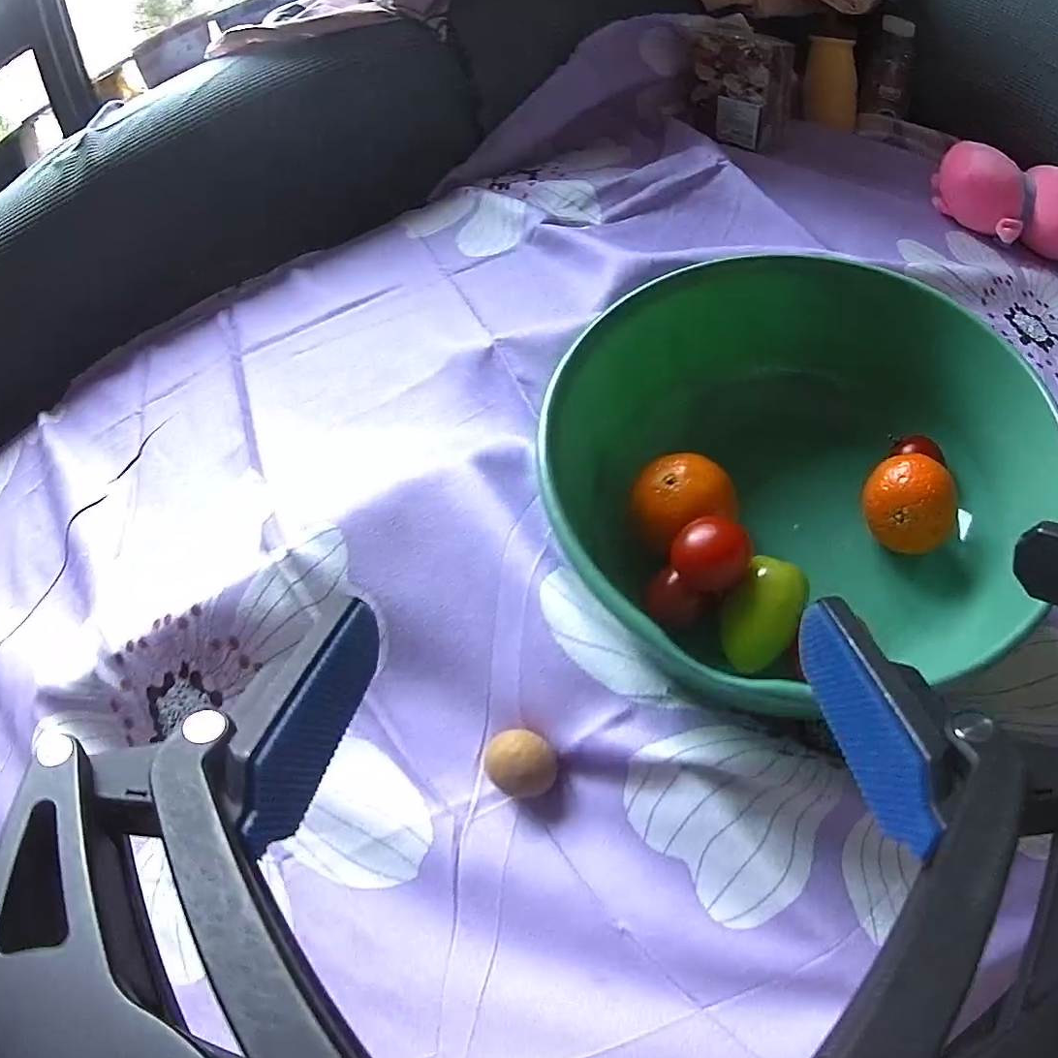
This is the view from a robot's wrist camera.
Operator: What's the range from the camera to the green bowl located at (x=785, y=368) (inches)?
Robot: 11.5 in, roughly.
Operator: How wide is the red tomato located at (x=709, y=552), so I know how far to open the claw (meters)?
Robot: Something like 0.028 m.
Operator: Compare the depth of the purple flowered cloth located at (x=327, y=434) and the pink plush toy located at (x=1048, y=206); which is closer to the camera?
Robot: The nearer one is the purple flowered cloth.
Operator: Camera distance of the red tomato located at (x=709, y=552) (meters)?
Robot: That's 0.206 m.
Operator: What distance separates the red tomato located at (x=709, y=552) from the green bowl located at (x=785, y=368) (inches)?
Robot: roughly 5.1 in
